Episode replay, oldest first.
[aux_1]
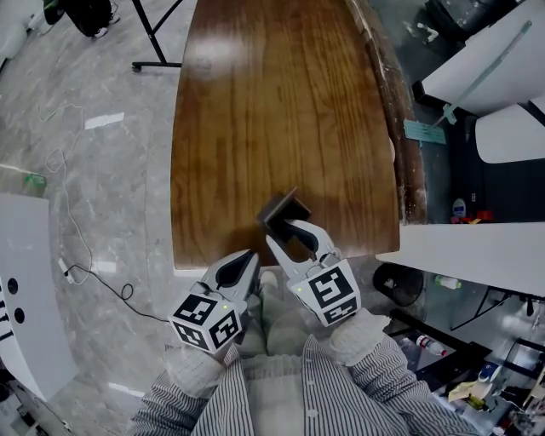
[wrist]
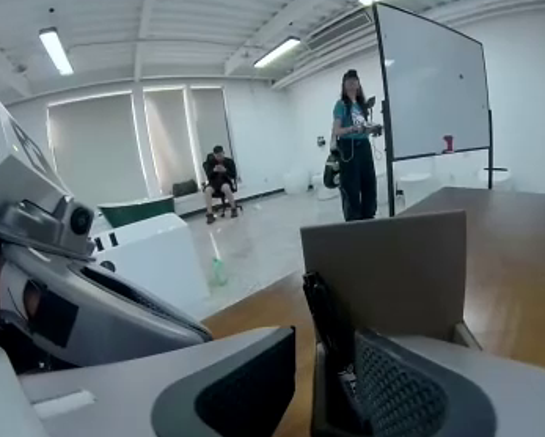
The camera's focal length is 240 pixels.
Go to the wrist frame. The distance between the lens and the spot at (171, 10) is 224cm.
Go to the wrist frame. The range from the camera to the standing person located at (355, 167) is 224cm.
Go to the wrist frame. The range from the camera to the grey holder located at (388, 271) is 10cm.
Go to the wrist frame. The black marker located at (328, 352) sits 12cm from the camera.
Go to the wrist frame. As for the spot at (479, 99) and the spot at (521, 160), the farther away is the spot at (521, 160).
